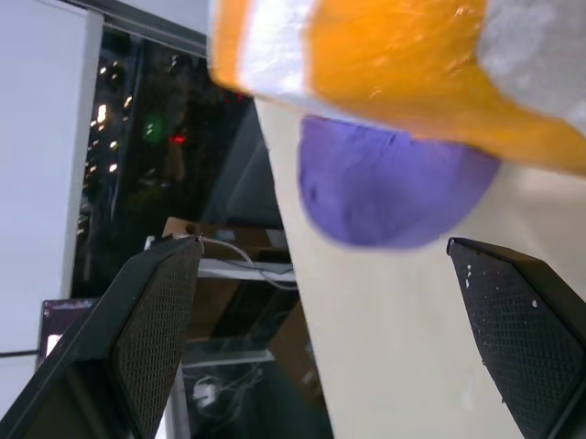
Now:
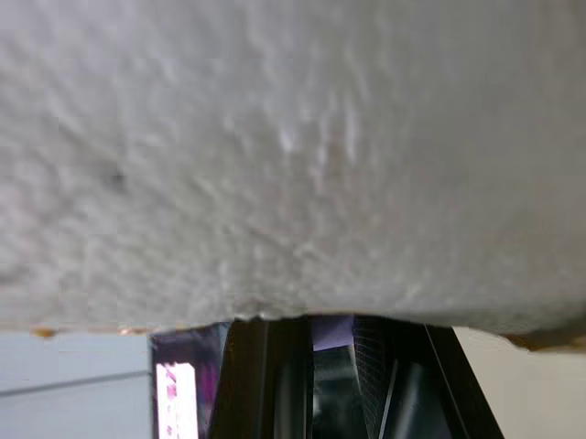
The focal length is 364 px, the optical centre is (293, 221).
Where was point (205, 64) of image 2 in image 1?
out of view
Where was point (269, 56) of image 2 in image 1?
out of view
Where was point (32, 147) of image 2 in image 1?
out of view
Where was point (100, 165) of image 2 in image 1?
out of view
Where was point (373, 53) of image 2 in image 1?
out of view
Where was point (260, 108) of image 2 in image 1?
out of view
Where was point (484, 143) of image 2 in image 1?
out of view
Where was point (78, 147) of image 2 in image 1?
out of view
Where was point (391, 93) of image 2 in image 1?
out of view
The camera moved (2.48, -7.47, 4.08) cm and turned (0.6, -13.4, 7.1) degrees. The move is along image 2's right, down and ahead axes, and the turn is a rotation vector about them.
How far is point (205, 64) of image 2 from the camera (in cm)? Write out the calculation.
Match in image 1: out of view, so can't triangulate
Estimated depth: about 4.0 cm
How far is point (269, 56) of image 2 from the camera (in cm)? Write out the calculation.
Match in image 1: out of view, so can't triangulate
Estimated depth: about 4.0 cm
